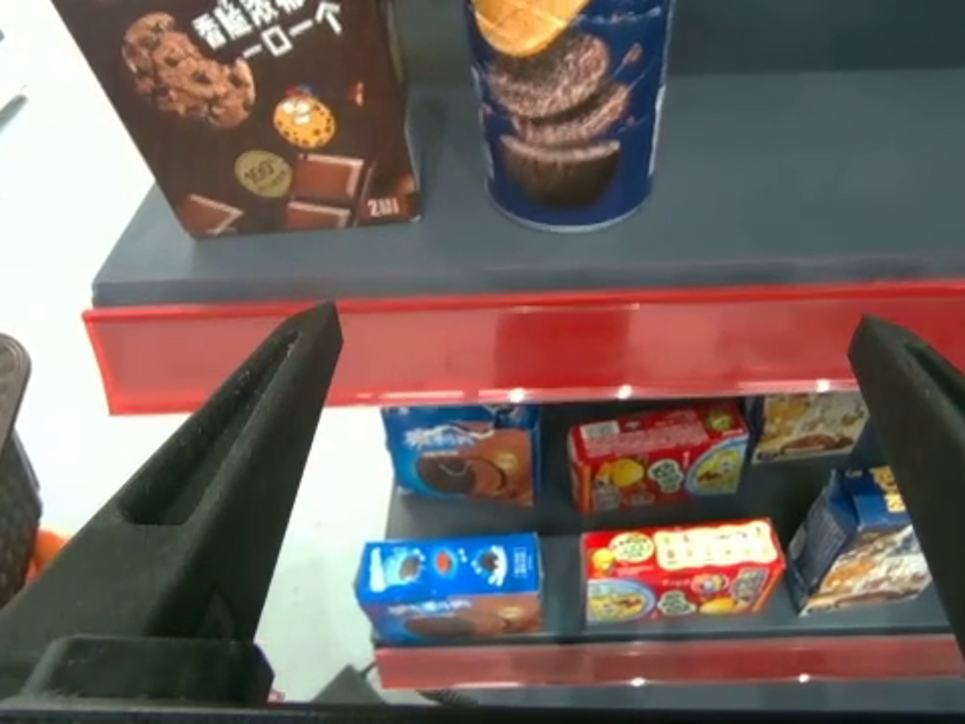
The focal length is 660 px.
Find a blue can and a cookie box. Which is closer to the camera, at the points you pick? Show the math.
Blue can: at (567, 61), depth ≈ 18.9 cm
Cookie box: at (678, 572), depth ≈ 46.8 cm
Comparison: 18.9 < 46.8
Closer to the camera: blue can
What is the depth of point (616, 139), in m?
0.211
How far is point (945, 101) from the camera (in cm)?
28.9
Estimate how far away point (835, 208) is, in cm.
24.0
